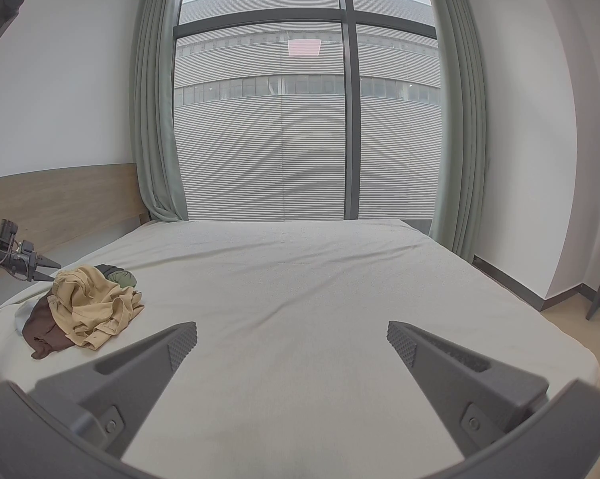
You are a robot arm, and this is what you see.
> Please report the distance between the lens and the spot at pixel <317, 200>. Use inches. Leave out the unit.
62.1
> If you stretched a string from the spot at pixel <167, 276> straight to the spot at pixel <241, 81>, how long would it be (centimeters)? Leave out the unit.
141.0
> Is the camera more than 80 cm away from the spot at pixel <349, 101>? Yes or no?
Yes.
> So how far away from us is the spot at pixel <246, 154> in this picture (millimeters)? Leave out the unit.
1420
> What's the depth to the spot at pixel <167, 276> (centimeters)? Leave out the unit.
69.9
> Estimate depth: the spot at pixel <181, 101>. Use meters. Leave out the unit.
1.222
